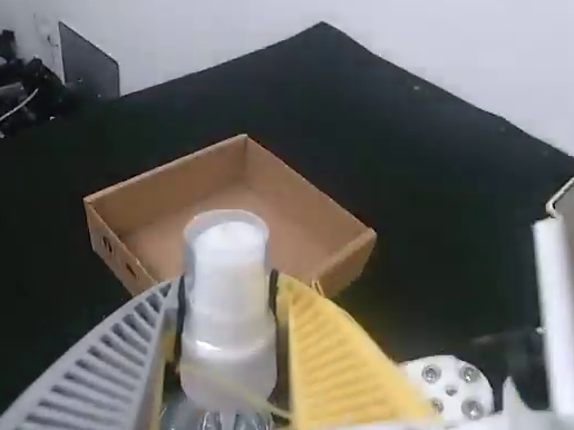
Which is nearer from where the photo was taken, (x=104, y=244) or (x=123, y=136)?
(x=104, y=244)

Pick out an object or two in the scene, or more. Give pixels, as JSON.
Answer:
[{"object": "box", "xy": [233, 204]}]

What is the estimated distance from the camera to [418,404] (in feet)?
0.286

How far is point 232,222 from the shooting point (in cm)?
12.5

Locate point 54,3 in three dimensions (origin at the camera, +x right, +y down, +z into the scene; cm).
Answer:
(-68.1, -61.8, 143.0)

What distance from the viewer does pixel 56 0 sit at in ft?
4.629

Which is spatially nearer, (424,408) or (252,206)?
(424,408)

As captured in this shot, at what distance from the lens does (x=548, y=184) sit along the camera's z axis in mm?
579

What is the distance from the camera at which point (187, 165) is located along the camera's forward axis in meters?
0.426

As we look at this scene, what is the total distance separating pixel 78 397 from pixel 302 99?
0.577 meters

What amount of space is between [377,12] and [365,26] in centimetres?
2.8

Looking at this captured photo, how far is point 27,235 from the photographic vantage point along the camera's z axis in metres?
0.404

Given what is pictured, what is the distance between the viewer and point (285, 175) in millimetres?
438

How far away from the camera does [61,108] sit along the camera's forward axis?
1.575 metres

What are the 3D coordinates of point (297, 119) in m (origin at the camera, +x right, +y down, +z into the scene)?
(0.012, -0.112, 0.595)

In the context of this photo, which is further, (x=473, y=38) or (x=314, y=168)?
(x=473, y=38)

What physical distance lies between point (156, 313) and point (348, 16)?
2.427 feet

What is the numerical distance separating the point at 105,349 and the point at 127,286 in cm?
29.8
